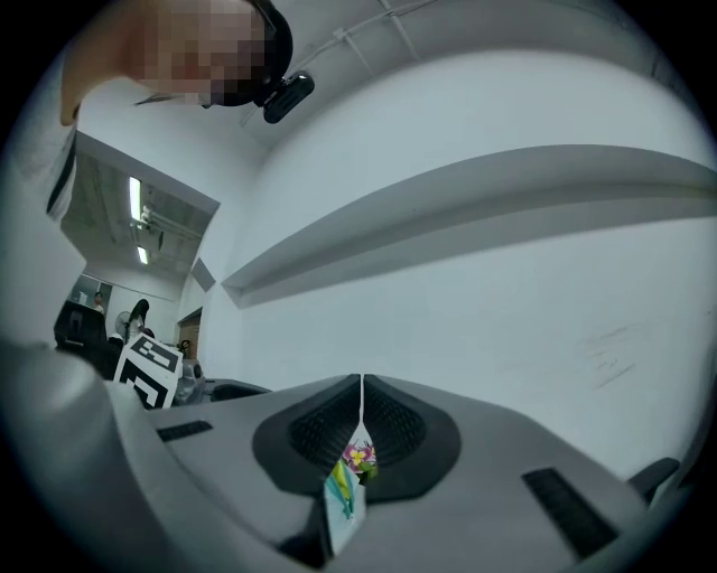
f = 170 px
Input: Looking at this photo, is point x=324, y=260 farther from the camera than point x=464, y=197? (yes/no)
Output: Yes
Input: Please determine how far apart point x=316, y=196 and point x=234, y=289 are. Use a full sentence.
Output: Going straight from point x=316, y=196 to point x=234, y=289 covers 935 mm.
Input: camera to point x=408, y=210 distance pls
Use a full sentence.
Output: The photo places point x=408, y=210 at a depth of 460 mm.
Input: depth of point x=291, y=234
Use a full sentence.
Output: The range from the camera to point x=291, y=234 is 553 mm.
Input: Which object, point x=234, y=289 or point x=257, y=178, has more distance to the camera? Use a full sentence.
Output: Depth comparison of point x=234, y=289 and point x=257, y=178: the farther is point x=257, y=178.
